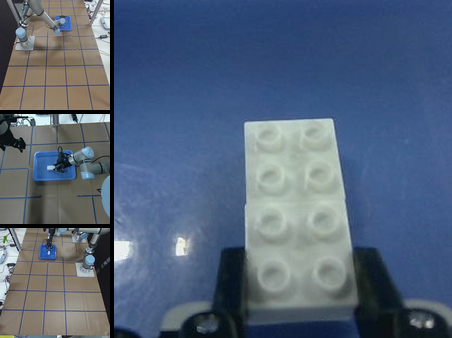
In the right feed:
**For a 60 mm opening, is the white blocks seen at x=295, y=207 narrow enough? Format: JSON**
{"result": true}

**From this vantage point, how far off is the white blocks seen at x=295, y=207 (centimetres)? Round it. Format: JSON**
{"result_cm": 16}

